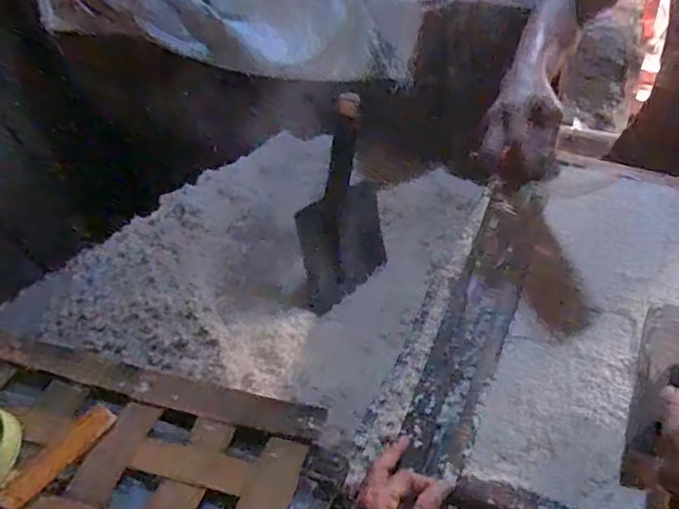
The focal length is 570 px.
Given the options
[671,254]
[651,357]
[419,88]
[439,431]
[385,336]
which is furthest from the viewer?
[419,88]

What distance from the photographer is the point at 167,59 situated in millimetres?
1163

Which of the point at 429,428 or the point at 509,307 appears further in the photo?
the point at 509,307

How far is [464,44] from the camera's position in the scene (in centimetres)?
119.8

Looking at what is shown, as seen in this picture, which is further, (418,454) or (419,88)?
(419,88)

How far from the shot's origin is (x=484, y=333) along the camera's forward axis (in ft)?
2.029

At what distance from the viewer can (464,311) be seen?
25.71 inches

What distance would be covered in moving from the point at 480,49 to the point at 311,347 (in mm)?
719

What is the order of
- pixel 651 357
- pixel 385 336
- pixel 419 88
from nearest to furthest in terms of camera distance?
pixel 651 357, pixel 385 336, pixel 419 88

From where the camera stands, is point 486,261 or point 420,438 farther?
point 486,261

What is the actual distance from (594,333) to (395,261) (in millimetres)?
690

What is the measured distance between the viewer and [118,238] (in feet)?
3.893

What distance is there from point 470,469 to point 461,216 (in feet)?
2.679

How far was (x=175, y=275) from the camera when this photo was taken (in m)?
1.080

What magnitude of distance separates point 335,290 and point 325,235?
0.388 ft

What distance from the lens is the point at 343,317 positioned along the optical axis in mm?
1139

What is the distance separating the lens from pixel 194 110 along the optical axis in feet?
3.983

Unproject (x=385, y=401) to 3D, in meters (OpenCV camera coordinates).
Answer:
(0.067, 0.203, 0.768)

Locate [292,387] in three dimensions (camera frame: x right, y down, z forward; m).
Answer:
(-0.074, 0.229, 0.980)

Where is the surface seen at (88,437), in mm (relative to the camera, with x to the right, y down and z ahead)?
(-221, 167, 543)

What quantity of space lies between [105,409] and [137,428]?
1.40 inches

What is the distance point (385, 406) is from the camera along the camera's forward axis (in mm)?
765

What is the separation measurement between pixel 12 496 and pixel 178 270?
0.603 meters
